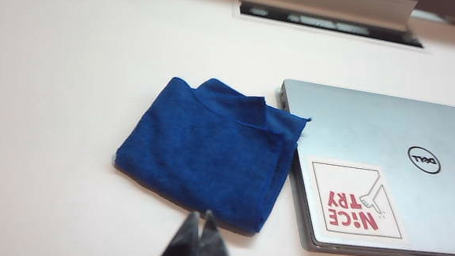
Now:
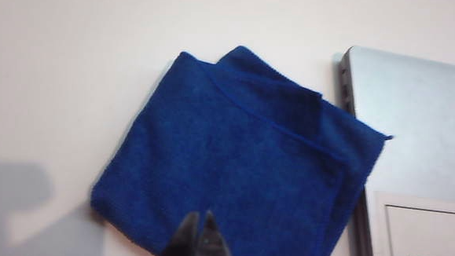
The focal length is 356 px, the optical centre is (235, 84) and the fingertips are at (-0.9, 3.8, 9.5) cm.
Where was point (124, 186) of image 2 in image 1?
[137, 147]
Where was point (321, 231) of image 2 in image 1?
[269, 177]
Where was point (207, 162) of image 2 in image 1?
[192, 139]
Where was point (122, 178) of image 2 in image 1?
[136, 142]
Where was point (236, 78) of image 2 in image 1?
[209, 96]
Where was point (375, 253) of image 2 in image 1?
[306, 187]
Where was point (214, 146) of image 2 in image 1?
[195, 131]
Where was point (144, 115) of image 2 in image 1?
[150, 110]
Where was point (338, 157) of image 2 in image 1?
[277, 132]
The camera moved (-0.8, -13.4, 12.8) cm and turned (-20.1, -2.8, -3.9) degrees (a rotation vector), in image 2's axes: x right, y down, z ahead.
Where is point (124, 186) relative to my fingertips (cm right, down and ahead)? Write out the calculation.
In image 1: (137, 147)
Lens distortion: small
With the camera's turn undone = (137, 147) rotated by (20.1, 2.8, 3.9) degrees = (156, 15)
Disparity in y = 15 − 186 = -171 px
Pixels from centre = 15 − 84 = -69 px
Depth = (focal length × move down − pixels from centre × move ahead) ÷ disparity = (356 × (-13.4) − (-69) × 12.8) ÷ (-171) = (-4770.4 − (-883.2)) ÷ (-171) = -3887.2 ÷ (-171) = 22.7 cm
Right of the camera = (x − centre x) × depth ÷ focal length = (124 − 235) × 22.7 ÷ 356 = -7.1 cm
Down from the camera = (y − centre y) × depth ÷ focal length = (186 − 84) × 22.7 ÷ 356 = 6.5 cm
Offset = (right, down, depth) − fingertips = (-7.1, 6.5, 22.7) − (-0.9, 3.8, 9.5) = (-6.2, 2.7, 13.2) cm
Between the fingers? no
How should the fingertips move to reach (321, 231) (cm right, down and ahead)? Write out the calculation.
In image 1: (269, 177)
Lens distortion: small
With the camera's turn undone = (269, 177) rotated by (20.1, 2.8, 3.9) degrees = (284, 53)
Disparity in y = 53 − 231 = -178 px
Pixels from centre = 53 − 84 = -31 px
Depth = (focal length × move down − pixels from centre × move ahead) ÷ disparity = (356 × (-13.4) − (-31) × 12.8) ÷ (-178) = (-4770.4 − (-396.8)) ÷ (-178) = -4373.6 ÷ (-178) = 24.6 cm
Right of the camera = (x − centre x) × depth ÷ focal length = (321 − 235) × 24.6 ÷ 356 = 5.9 cm
Down from the camera = (y − centre y) × depth ÷ focal length = (231 − 84) × 24.6 ÷ 356 = 10.2 cm
Offset = (right, down, depth) − fingertips = (5.9, 10.2, 24.6) − (-0.9, 3.8, 9.5) = (6.8, 6.4, 15.1) cm
Between the fingers? no
